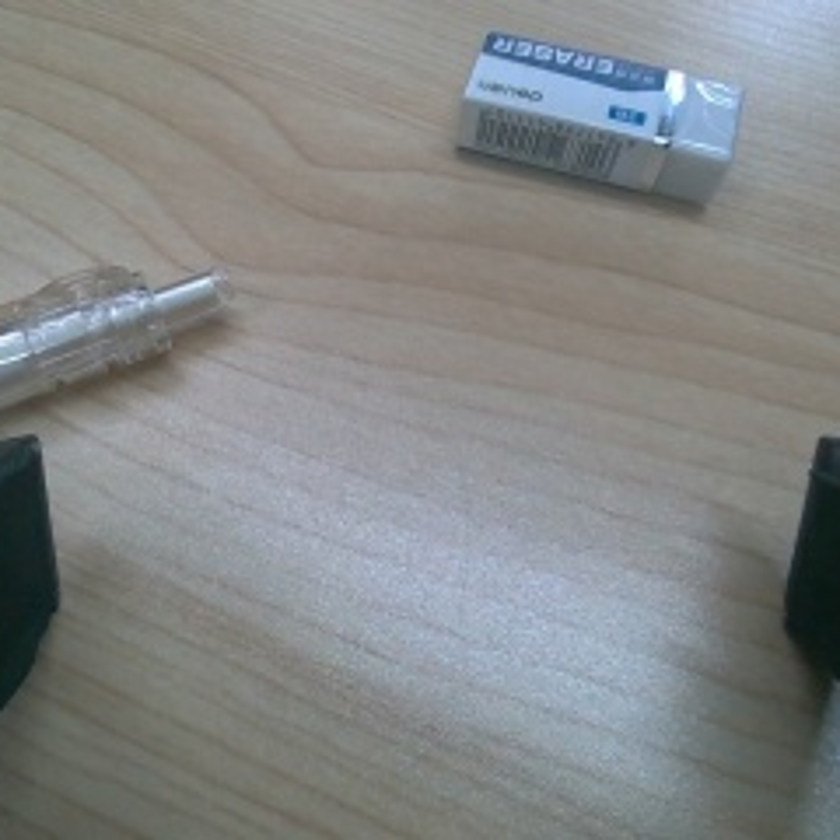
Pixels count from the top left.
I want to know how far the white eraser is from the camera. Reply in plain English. 0.120 m.
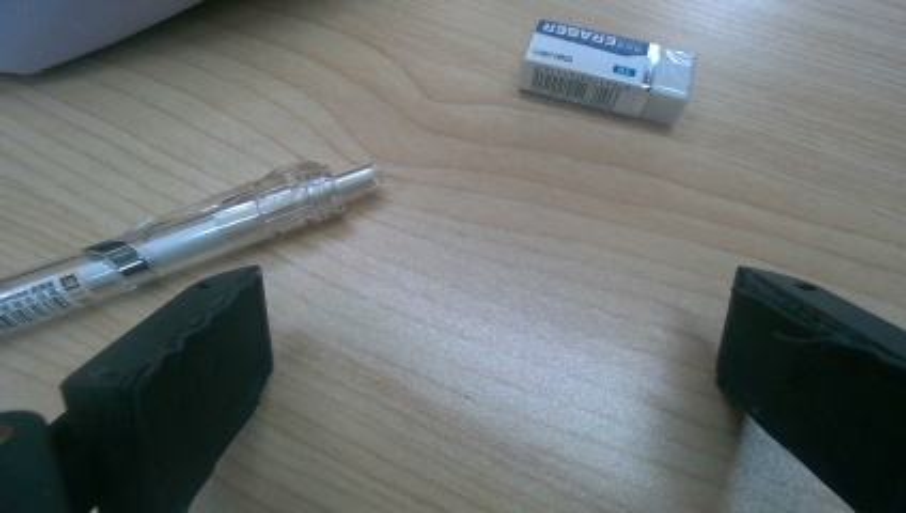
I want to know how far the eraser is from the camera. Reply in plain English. 0.121 m.
